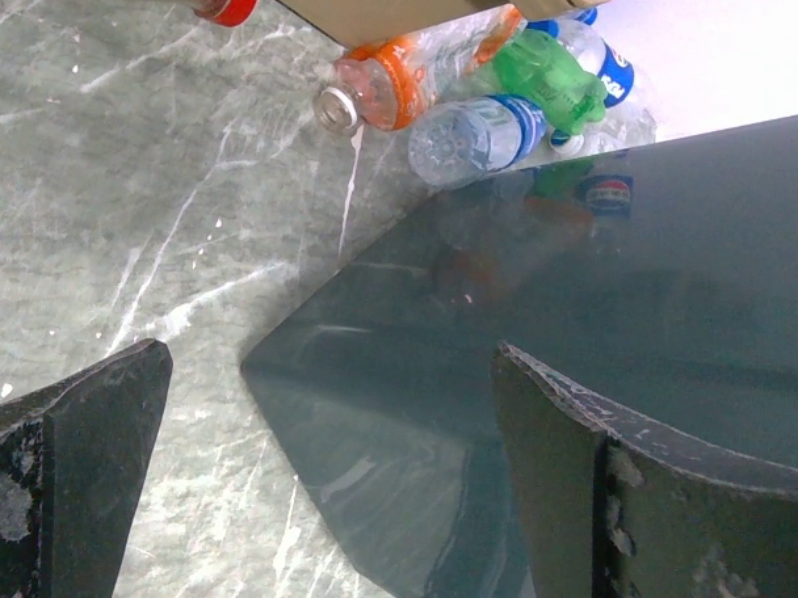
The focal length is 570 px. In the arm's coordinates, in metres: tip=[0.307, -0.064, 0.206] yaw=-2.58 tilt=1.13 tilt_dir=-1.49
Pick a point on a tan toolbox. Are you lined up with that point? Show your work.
Tan toolbox: pixel (365, 4)
Going straight down, the gripper lands at: (69, 329)
Error right in the image ~ 0.140 m
Error up in the image ~ 0.199 m
Image right, in the arm's axes = (cos(yaw), sin(yaw)) = (cos(-2.58), sin(-2.58)) = (-0.846, -0.533)
Image up, in the arm's axes = (-sin(yaw), cos(yaw)) = (0.533, -0.846)
Move = error right * image right + error up * image up = 0.140 * (-0.846, -0.533) + 0.199 * (0.533, -0.846) = (-0.012, -0.243) m
Goal = tip + move = (0.307, -0.064) + (-0.012, -0.243) = (0.295, -0.307) m
Distance to move = sqrt((-0.012)**2 + (-0.243)**2) = 0.243 m
Lined up (within 0.02 m)? 0.243 >= 0.02, so no
